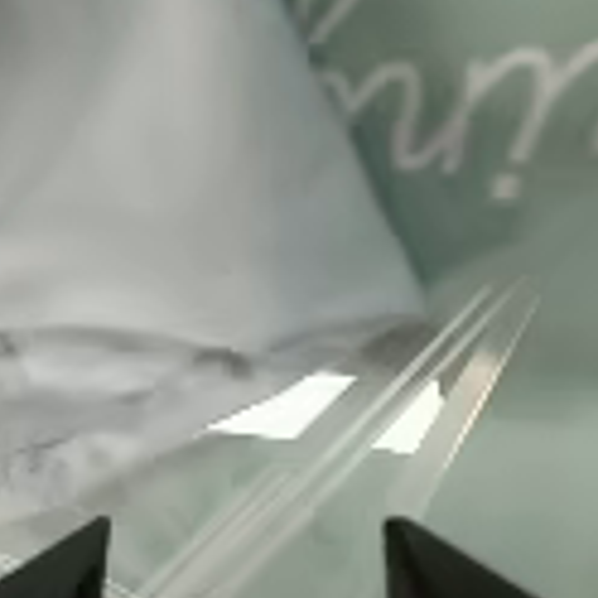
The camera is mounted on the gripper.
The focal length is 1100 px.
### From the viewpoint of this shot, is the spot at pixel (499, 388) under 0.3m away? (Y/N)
Y

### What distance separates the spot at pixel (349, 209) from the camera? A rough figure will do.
Depth: 0.18m.

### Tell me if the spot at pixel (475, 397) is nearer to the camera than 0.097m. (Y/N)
N

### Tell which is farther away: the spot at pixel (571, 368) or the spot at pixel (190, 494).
The spot at pixel (190, 494) is more distant.

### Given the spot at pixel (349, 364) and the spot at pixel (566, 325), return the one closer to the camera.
The spot at pixel (566, 325) is nearer.

